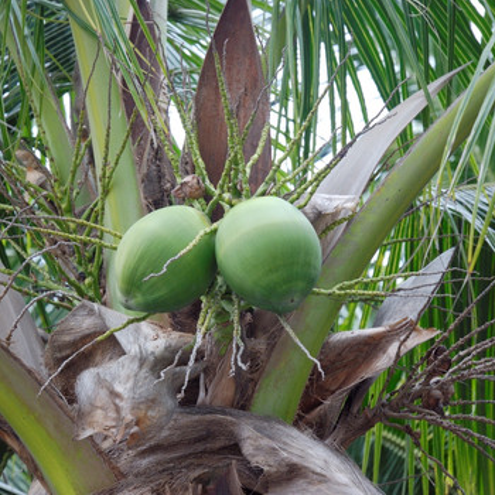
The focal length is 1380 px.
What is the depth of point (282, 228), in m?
2.555
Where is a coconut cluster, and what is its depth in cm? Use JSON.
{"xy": [228, 248], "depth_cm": 259.1}
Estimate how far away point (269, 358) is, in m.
3.062
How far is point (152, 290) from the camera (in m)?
2.670
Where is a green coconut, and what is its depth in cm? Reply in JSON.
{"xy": [269, 253], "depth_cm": 254.1}
